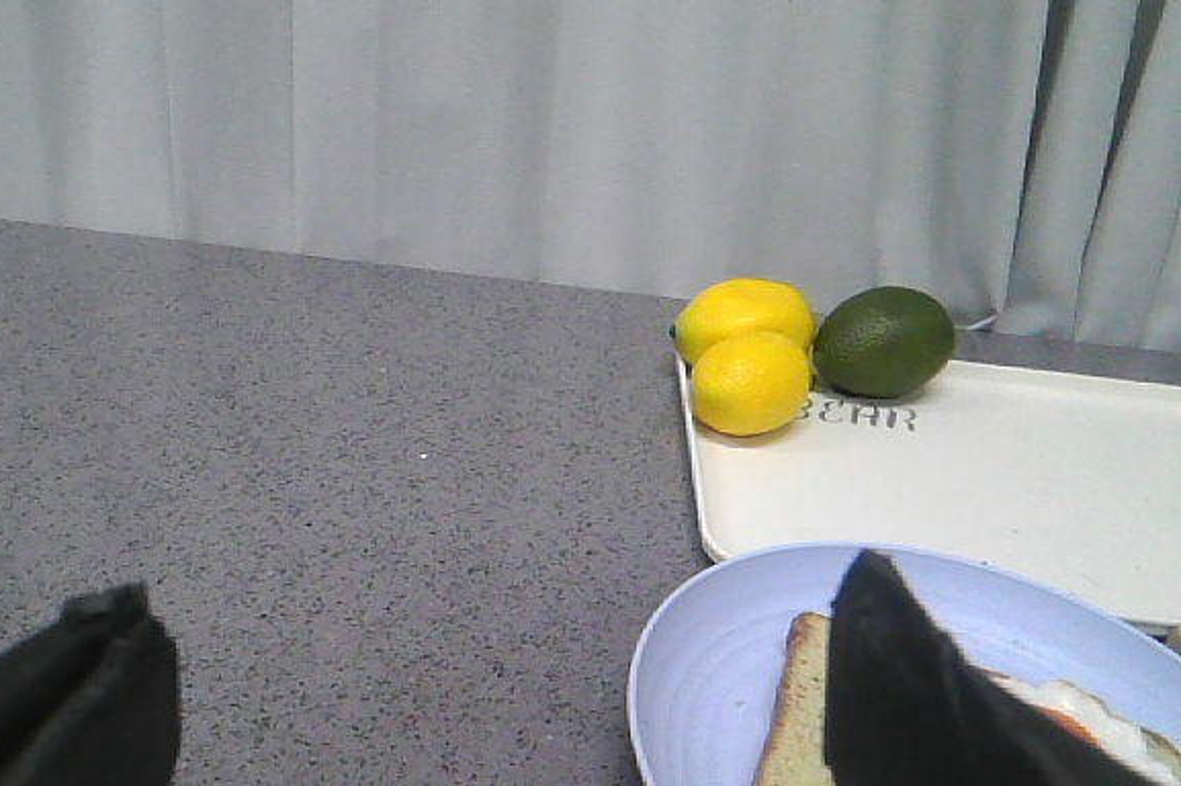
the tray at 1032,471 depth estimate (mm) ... 559
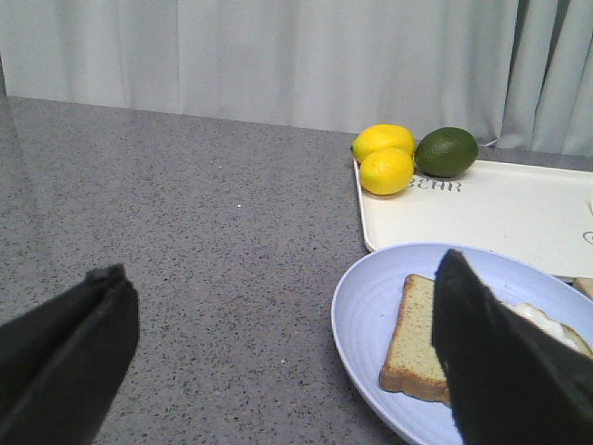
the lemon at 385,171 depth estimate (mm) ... 538
